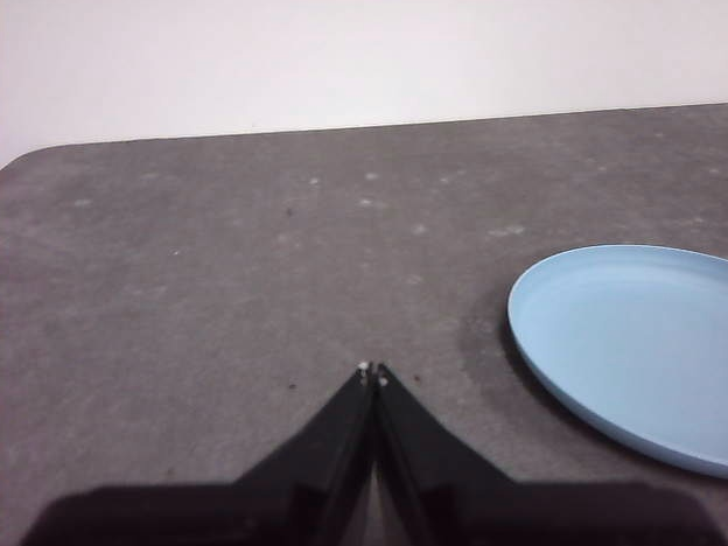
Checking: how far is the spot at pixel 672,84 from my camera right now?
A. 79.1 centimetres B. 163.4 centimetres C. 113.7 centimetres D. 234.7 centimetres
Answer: A. 79.1 centimetres
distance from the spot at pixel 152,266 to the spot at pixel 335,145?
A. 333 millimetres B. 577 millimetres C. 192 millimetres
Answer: A. 333 millimetres
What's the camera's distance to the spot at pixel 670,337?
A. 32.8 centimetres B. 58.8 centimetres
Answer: A. 32.8 centimetres
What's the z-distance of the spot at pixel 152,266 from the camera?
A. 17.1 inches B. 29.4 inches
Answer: A. 17.1 inches
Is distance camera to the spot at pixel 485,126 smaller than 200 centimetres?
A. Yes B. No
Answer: A. Yes
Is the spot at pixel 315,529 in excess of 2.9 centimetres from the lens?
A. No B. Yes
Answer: B. Yes
